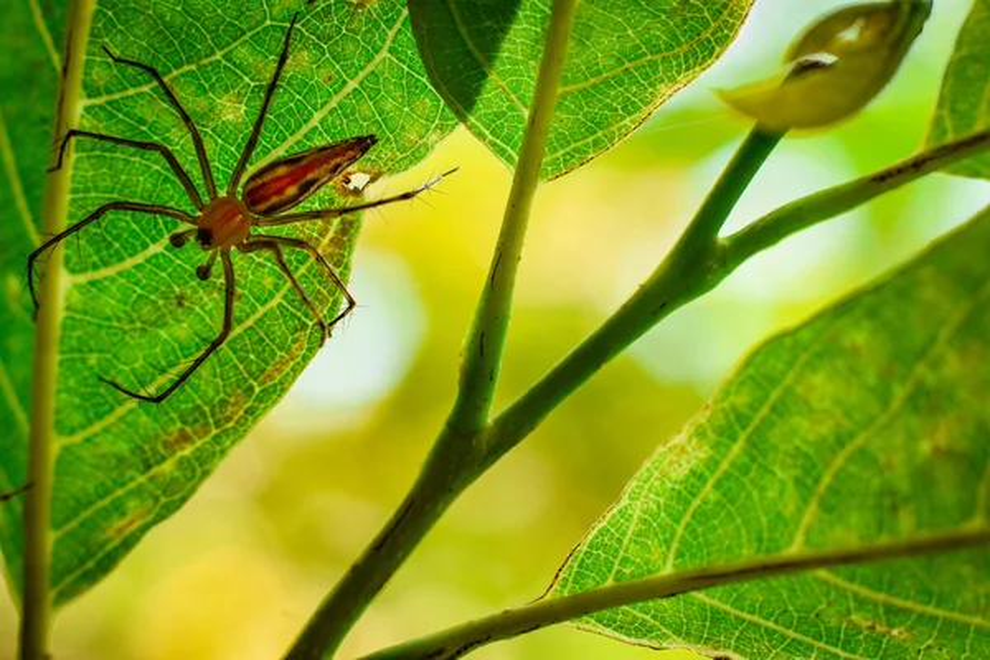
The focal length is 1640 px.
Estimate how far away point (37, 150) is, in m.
0.083
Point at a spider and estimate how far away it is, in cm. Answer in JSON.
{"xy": [236, 210], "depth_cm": 10.1}
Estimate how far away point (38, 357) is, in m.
0.083
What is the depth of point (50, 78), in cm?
8.3
